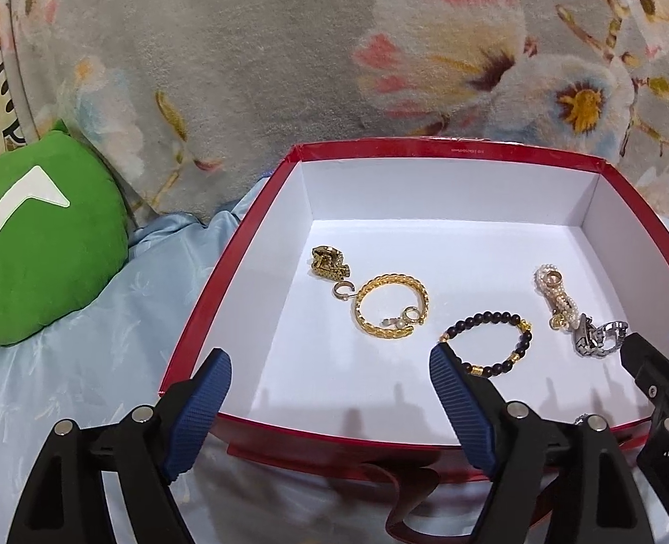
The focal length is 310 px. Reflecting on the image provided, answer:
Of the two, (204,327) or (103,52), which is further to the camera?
(103,52)

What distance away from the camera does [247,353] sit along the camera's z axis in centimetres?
19.0

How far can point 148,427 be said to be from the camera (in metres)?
0.063

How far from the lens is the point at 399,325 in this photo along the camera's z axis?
22.4 centimetres

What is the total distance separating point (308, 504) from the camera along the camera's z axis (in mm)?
133

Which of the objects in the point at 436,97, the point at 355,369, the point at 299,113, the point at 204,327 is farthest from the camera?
the point at 299,113

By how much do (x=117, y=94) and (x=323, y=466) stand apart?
0.426m

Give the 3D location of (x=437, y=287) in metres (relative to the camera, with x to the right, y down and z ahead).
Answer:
(0.085, 0.013, 0.246)

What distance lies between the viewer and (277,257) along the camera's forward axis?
0.243 metres

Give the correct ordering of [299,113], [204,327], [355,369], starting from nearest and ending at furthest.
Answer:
[204,327] → [355,369] → [299,113]

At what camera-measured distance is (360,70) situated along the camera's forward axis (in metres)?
0.255

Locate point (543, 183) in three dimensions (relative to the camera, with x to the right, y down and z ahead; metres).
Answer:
(0.212, -0.088, 0.250)

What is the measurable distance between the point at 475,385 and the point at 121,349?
27.7 centimetres

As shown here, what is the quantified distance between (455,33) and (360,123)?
0.143 m

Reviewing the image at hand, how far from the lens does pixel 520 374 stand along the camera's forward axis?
0.585 feet

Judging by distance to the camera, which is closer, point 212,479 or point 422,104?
point 212,479

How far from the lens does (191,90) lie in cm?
26.8

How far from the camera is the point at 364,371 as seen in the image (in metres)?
0.203

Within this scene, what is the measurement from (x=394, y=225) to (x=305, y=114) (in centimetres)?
15.2

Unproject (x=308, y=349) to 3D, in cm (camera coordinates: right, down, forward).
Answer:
(-1.9, 5.7, 22.1)

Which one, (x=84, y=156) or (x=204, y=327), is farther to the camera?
(x=84, y=156)

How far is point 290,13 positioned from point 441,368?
1.010 feet

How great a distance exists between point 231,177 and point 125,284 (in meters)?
0.180
